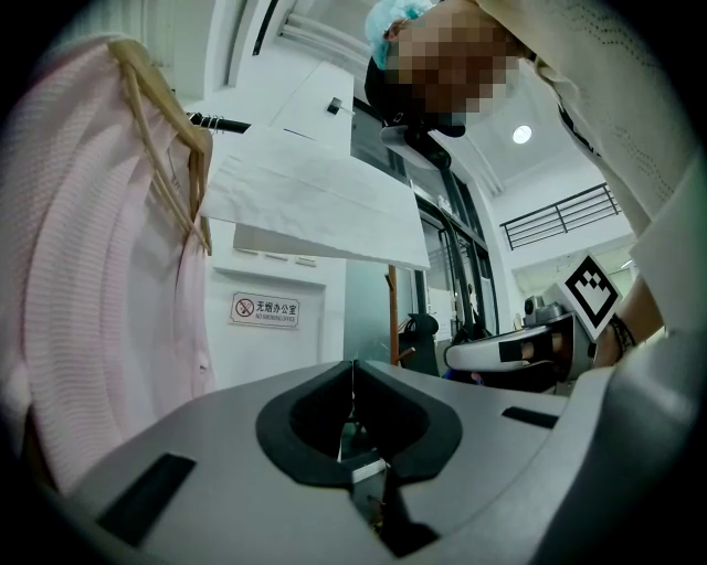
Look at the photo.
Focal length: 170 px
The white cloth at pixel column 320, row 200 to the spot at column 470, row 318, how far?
Around 0.505 metres.
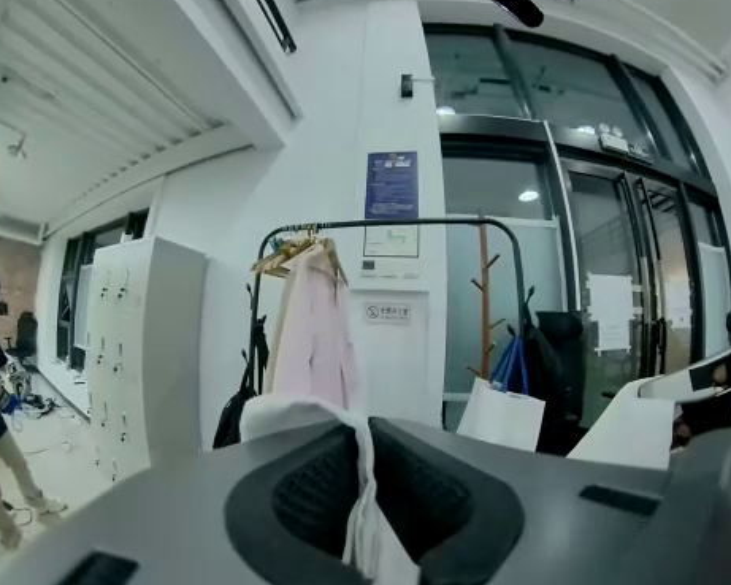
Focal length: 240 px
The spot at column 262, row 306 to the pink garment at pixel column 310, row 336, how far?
Around 0.809 metres.
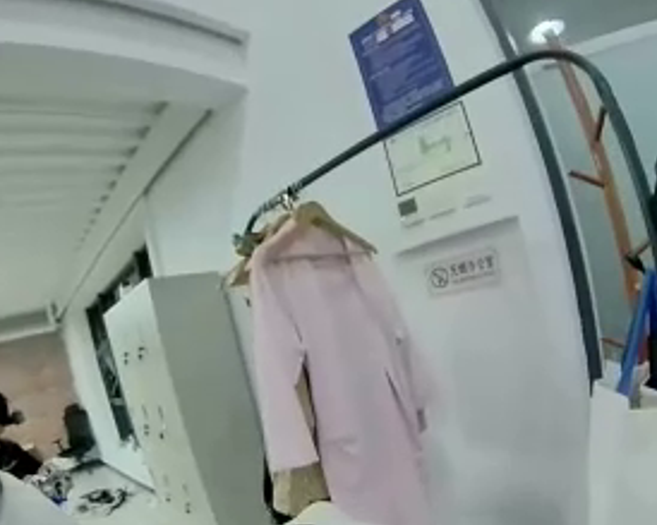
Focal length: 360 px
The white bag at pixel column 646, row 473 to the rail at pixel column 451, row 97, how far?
Around 0.741 metres.
